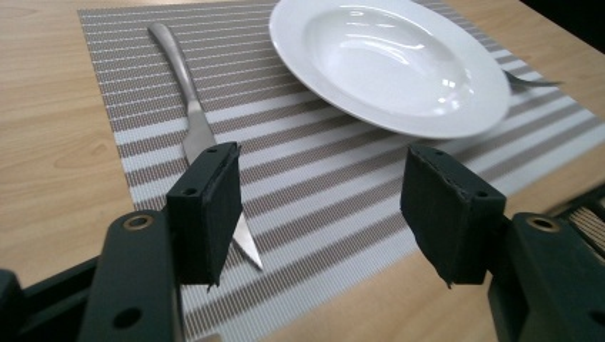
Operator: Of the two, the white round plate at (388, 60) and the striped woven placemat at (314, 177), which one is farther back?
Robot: the white round plate
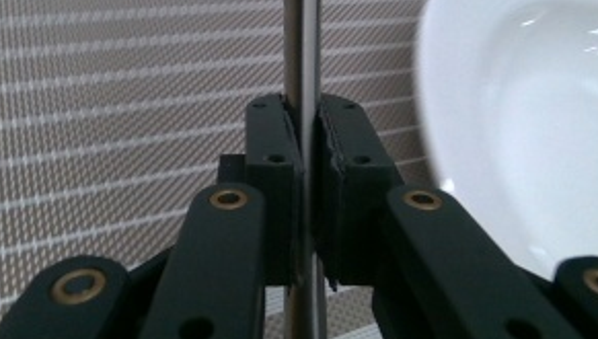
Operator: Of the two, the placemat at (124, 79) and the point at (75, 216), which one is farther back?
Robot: the placemat at (124, 79)
